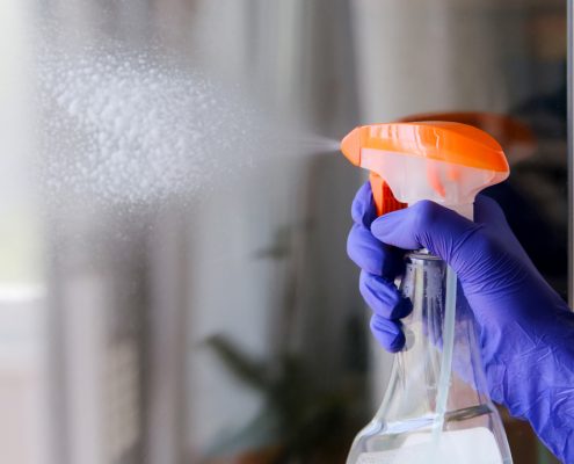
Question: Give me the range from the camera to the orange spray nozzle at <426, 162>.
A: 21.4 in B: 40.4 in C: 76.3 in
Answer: A

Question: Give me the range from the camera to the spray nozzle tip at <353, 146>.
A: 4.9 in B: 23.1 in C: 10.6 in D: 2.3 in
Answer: B

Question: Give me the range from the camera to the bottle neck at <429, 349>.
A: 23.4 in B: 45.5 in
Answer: A

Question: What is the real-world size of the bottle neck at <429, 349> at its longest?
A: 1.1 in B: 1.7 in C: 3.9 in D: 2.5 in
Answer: C

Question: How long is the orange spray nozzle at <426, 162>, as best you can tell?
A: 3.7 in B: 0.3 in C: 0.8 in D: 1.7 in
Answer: A

